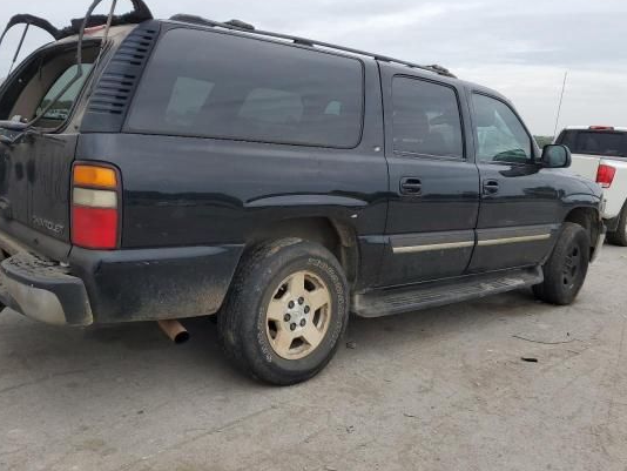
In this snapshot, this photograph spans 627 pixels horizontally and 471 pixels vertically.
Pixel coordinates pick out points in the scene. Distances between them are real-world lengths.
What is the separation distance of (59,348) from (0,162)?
1.16 m

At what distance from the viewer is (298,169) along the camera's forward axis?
3222mm

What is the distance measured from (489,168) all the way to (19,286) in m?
3.18

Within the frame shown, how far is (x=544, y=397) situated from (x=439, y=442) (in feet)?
2.98

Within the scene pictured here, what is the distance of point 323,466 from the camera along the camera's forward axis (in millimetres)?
2659

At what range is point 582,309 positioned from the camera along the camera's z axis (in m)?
5.53

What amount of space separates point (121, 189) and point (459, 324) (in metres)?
3.05

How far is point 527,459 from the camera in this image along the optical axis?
2.84 meters

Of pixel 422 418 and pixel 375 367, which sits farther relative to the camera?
pixel 375 367

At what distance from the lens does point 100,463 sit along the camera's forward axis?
2.56m

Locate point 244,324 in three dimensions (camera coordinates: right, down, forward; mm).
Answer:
(-349, 452, 3106)

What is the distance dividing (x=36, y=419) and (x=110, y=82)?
5.30ft

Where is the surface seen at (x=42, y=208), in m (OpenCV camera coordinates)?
(-1.32, -0.13, 2.94)

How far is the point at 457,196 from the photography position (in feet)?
13.5

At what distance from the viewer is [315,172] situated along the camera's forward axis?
3298 millimetres

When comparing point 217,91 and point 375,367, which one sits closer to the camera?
point 217,91

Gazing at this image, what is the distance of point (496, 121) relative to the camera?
15.6 ft

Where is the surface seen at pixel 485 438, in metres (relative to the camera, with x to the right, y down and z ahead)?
(0.83, 0.98, 3.01)

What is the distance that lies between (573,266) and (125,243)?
4.26 m

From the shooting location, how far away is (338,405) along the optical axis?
10.6ft

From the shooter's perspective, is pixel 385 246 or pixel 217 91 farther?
pixel 385 246
